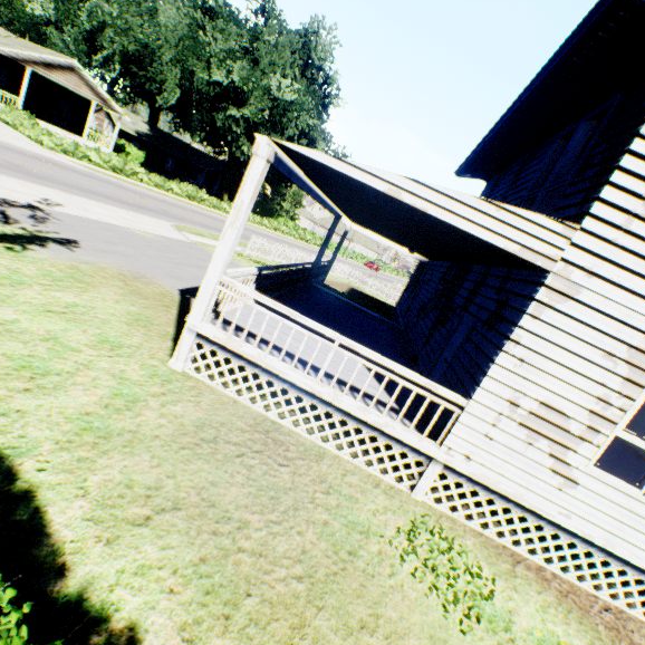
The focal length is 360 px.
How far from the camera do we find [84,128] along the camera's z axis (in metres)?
36.3

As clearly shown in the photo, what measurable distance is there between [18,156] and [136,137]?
33.9 meters

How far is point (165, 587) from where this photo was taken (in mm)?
3362

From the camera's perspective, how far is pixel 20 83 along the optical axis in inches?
1217

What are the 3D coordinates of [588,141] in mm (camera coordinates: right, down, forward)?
(6188, -4224, 8231)

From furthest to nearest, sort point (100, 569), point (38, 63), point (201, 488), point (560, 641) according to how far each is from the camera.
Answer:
point (38, 63) > point (560, 641) > point (201, 488) > point (100, 569)

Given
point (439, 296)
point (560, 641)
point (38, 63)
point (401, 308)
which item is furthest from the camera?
point (38, 63)

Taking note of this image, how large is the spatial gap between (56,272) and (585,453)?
36.4 ft

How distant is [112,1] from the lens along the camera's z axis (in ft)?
167

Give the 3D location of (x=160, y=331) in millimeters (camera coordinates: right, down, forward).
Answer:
(-3556, 201, 7811)

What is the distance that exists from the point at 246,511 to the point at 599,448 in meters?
5.54

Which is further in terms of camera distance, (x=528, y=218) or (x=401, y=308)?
(x=401, y=308)

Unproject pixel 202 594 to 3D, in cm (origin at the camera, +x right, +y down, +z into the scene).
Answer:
(-114, 258, 345)

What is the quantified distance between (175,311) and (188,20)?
131 ft

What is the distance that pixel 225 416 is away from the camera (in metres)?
6.12

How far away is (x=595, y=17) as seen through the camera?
16.5 ft

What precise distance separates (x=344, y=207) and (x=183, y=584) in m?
10.9

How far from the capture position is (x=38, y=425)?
4299 mm

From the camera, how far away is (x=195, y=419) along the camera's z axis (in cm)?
572

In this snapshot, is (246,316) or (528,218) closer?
(528,218)

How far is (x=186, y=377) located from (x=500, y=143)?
421 inches

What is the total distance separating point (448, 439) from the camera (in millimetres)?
6164

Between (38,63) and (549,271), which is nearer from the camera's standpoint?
(549,271)
